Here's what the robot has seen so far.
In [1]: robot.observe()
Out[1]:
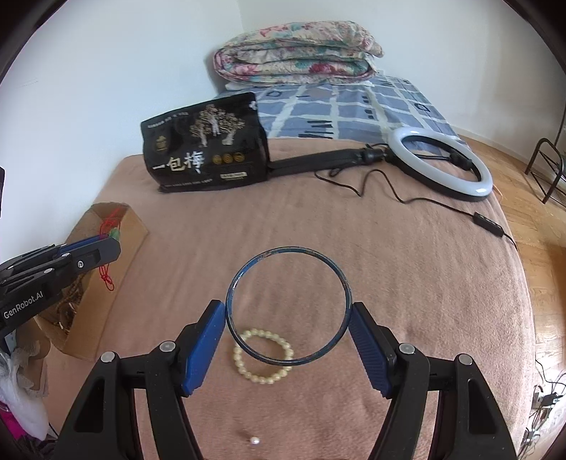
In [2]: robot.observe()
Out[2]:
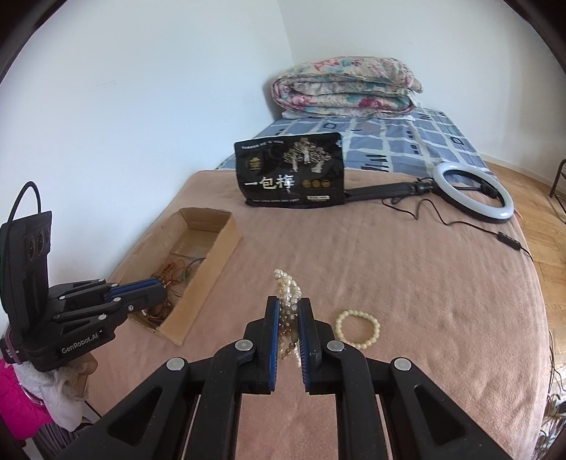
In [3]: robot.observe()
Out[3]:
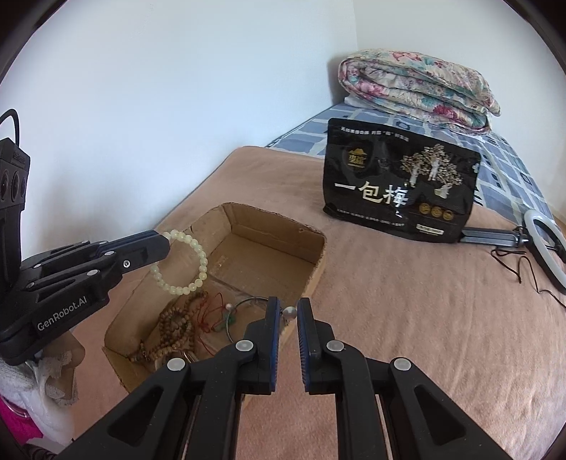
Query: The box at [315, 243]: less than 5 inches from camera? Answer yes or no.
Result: no
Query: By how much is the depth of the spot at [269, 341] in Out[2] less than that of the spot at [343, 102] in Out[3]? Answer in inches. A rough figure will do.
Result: 34 inches
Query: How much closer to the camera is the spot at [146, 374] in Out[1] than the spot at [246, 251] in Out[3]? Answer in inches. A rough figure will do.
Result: 10 inches
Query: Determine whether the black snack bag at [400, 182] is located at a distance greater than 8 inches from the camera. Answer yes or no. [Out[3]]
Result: yes
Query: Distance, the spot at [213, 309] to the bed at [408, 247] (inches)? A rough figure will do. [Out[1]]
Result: about 10 inches
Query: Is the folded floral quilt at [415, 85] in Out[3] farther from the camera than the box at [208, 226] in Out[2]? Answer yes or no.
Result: yes
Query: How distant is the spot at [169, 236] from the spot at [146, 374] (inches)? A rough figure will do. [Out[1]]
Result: about 12 inches
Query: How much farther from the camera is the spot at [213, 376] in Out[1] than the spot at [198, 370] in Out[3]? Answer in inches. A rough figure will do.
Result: 5 inches
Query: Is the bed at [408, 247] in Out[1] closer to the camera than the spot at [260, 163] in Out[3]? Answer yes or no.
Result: yes
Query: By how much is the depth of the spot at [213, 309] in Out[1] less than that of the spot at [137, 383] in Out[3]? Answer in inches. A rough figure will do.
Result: 2 inches
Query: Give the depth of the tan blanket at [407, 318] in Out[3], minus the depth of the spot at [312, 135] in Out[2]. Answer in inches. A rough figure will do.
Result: -7 inches
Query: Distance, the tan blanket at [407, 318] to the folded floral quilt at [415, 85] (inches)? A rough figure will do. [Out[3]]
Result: about 37 inches
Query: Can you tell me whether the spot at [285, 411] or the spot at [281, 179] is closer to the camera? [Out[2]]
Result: the spot at [285, 411]
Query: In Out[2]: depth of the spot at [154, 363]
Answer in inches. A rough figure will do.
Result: about 11 inches
